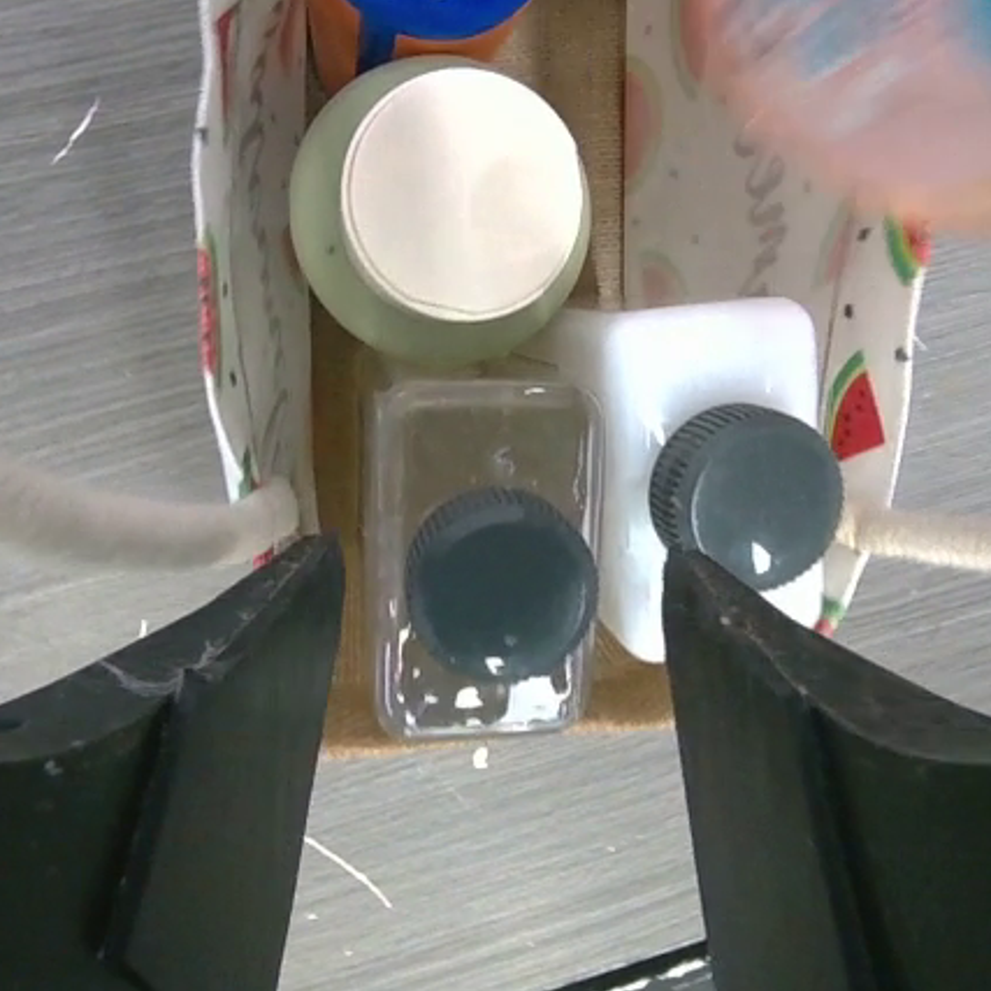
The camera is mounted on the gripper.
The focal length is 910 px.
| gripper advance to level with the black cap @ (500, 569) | 0.2 inches |
